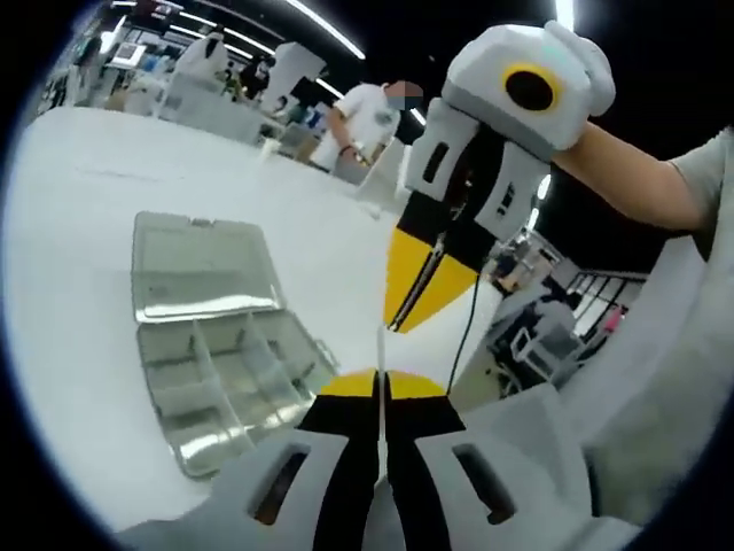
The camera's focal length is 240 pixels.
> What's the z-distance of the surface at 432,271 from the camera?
The depth is 12 cm.
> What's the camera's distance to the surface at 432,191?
Estimated at 12 cm.
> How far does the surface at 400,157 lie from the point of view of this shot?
That's 121 cm.
